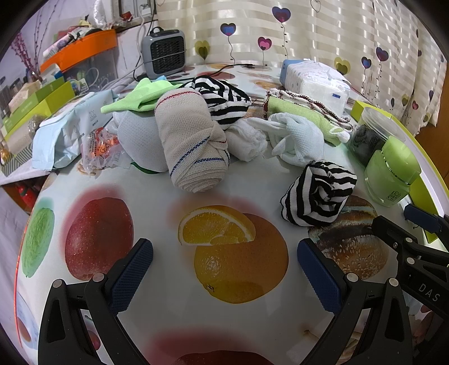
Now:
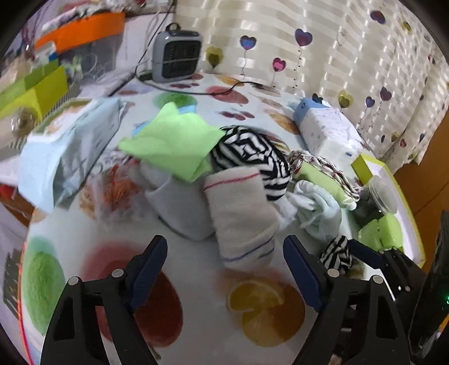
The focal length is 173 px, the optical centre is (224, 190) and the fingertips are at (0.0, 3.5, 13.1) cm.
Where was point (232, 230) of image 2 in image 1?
[169, 137]
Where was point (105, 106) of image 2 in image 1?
[99, 95]
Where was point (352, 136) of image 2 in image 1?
[334, 77]
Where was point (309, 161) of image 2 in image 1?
[278, 96]
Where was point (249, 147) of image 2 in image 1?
[204, 88]
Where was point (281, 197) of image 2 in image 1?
[238, 120]
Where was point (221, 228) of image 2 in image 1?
[162, 140]
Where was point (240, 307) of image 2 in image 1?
[193, 240]
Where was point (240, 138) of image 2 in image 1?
[195, 83]
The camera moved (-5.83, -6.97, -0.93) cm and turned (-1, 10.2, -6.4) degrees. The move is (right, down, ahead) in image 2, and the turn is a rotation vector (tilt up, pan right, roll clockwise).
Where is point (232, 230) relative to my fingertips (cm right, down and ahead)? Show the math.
In image 1: (169, 137)
Lens distortion: small
Corrected for the turn = (169, 137) rotated by (1, -10.2, 6.4) degrees = (139, 121)
Disparity in y = 121 − 230 = -109 px
Pixels from centre = 121 − 190 = -69 px
Depth = (focal length × move down − pixels from centre × move ahead) / disparity = (173 × (-6.97) − (-69) × (-0.93)) / (-109) = (-1205.81 − 64.17) / (-109) = -1269.98 / (-109) = 11.7 cm
Right of the camera = (x − centre x) × depth / focal length = (232 − 224) × 11.7 / 173 = 0.5 cm
Down from the camera = (y − centre y) × depth / focal length = (230 − 190) × 11.7 / 173 = 2.7 cm
From the fingertips = (right, down, depth) − fingertips = (0.5, 2.7, 11.7) − (0.0, 3.5, 13.1) = (0.5, -0.8, -1.4) cm
Between the fingers? maybe
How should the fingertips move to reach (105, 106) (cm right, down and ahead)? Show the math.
In image 1: (99, 95)
Lens distortion: too large to triangulate
Depth ≈ 15.4 cm
Right of the camera ≈ -14.3 cm
Down from the camera ≈ -10.1 cm
From the fingertips = (right, down, depth) − fingertips = (-14.3, -10.1, 15.4) − (0.0, 3.5, 13.1) = (-14.3, -13.6, 2.3) cm
Between the fingers? no
